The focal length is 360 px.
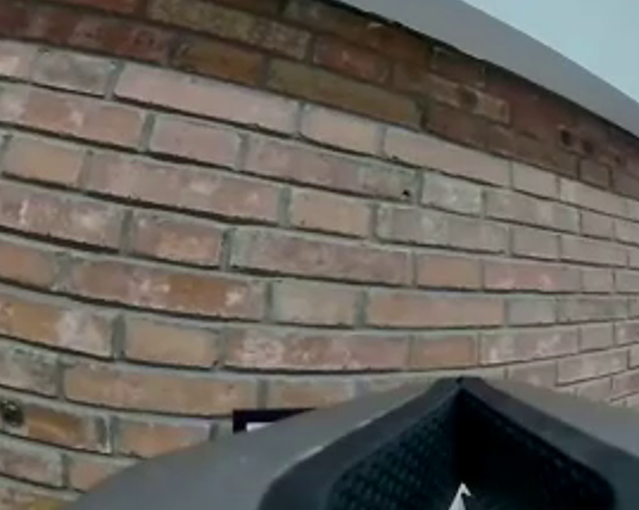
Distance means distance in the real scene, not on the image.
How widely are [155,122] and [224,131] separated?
8.6 centimetres

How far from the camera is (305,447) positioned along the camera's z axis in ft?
0.270

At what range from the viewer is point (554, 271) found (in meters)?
0.544

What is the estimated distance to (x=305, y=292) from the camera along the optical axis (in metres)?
0.465

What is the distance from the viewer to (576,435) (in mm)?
64

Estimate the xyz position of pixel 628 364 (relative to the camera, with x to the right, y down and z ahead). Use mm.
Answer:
(634, 273, 580)

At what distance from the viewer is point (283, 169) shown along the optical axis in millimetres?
463

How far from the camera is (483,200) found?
51.9 cm

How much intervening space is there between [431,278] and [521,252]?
180mm

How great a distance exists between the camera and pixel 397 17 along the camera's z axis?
43.3 cm

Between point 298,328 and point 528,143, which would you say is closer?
point 298,328

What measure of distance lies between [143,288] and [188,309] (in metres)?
0.057

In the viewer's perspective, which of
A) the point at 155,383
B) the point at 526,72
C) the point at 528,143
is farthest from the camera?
the point at 528,143

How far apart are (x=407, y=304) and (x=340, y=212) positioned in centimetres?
15.6

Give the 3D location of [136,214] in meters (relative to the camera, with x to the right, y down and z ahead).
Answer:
(-0.216, -0.041, 0.431)

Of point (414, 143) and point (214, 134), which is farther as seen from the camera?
point (414, 143)

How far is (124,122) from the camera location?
42.7 cm

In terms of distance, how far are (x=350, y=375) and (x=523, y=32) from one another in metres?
0.535

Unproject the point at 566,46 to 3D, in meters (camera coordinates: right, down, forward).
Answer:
(0.363, -0.324, 0.399)

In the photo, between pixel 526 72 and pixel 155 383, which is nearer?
pixel 155 383

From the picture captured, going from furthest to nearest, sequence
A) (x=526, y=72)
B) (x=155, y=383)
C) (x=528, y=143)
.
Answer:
(x=528, y=143), (x=526, y=72), (x=155, y=383)

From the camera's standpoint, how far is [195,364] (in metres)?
0.440

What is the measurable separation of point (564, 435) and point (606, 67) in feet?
2.158
